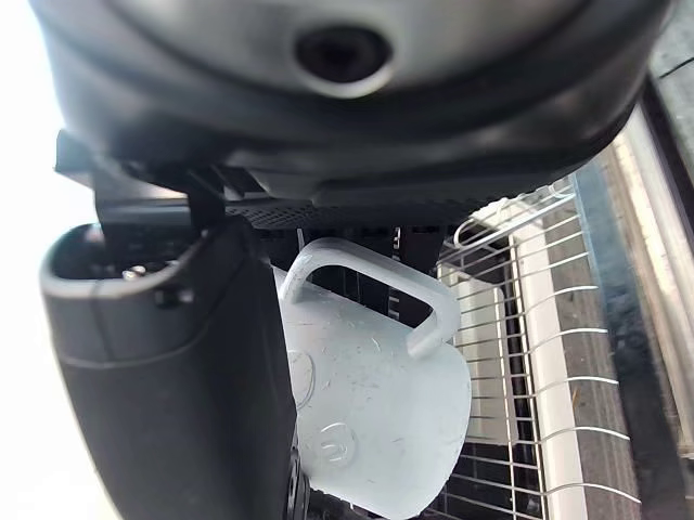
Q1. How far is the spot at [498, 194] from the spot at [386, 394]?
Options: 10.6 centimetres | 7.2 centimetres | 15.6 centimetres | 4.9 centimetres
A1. 7.2 centimetres

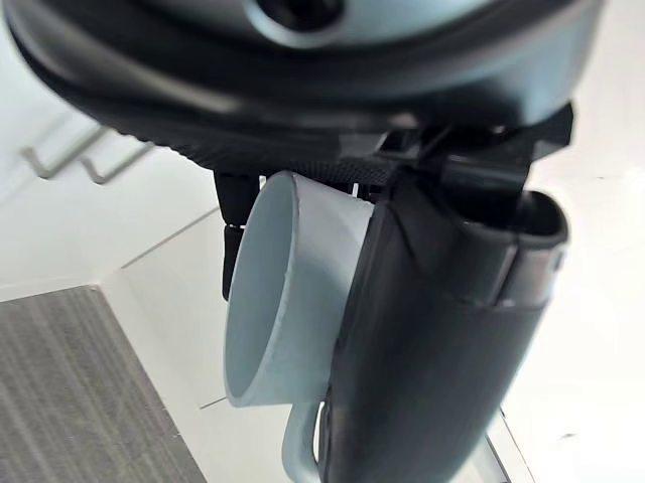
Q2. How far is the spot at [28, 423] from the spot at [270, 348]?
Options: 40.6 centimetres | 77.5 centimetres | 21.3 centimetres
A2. 77.5 centimetres

